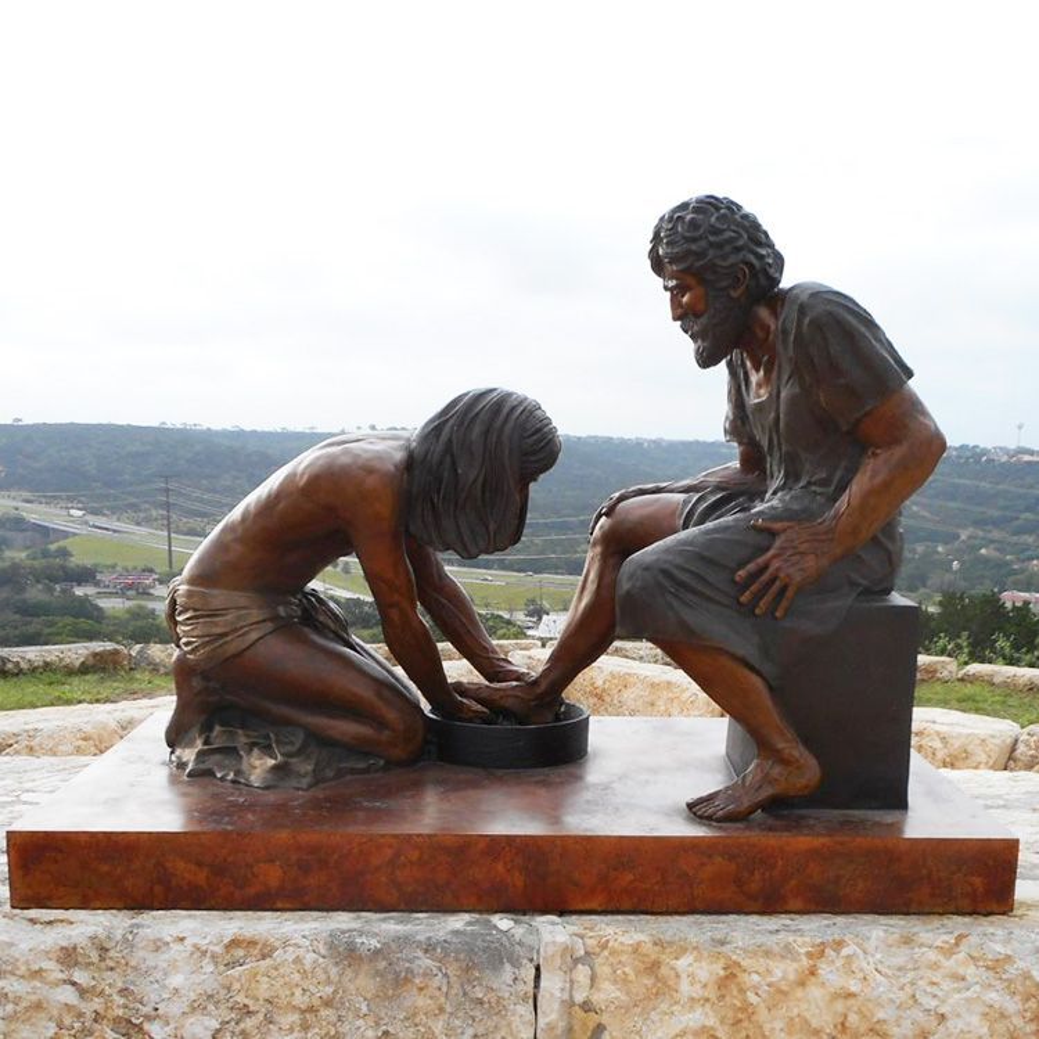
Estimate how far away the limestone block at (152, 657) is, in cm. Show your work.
Opposite edges: (130, 657), (174, 659)
Real span ~ 36.4 cm
Apparent span = sqrt((174 - 130)**2 + (659 - 657)**2) = 44 px
Focal length ~ 1070 px
Distance from the camera = focal length * real span / apparent span = 1070 * 36.4 / 44 = 885.2 cm
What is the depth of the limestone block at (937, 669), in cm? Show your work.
Opposite edges: (916, 667), (959, 667)
Real span ~ 34.3 cm
Apparent span = 959 - 916 = 43 px
Distance from the camera = focal length * real span / apparent span = 1070 * 34.3 / 43 = 853.5 cm
